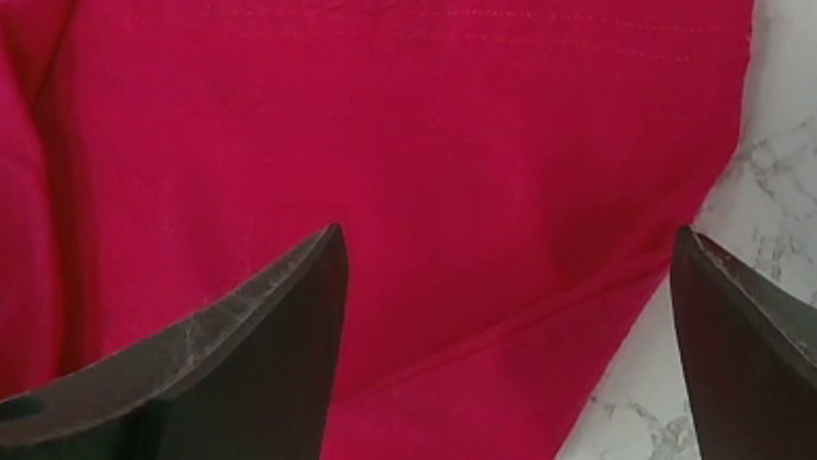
> How far must the arm move sideways so the gripper is aligned with the crimson cloth at (x=89, y=148)? Round it.
left: 13 centimeters
> Compute the distance along the gripper's forward axis from the finger tips to the crimson cloth at (x=89, y=148). Round it.
8 centimeters
